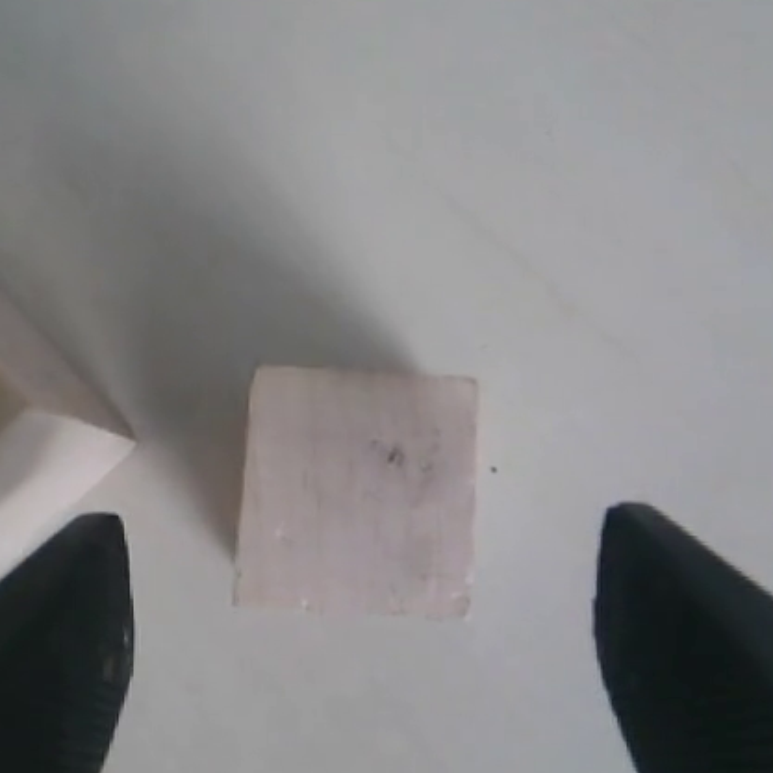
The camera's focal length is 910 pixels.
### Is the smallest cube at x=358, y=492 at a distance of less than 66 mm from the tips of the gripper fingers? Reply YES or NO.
YES

